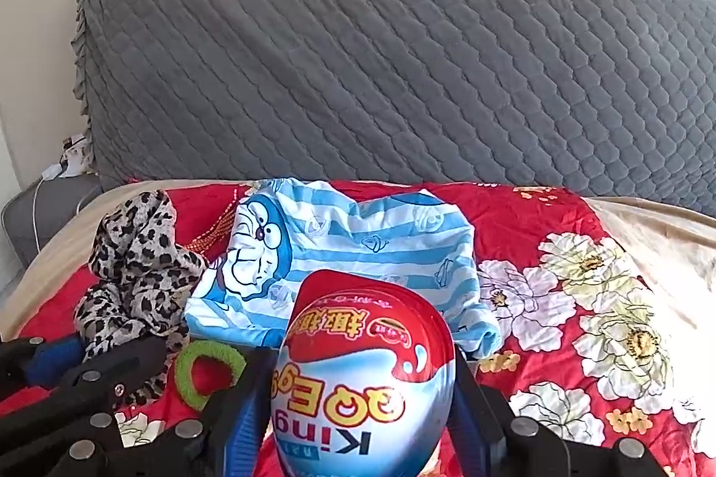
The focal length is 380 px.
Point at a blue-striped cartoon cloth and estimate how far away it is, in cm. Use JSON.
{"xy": [294, 228], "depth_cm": 50.1}
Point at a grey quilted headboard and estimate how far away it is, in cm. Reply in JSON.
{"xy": [346, 41], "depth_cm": 62.3}
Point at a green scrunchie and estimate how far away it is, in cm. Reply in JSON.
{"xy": [212, 352], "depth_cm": 34.4}
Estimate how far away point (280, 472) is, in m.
0.28
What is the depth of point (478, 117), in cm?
66.7
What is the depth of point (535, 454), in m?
0.06
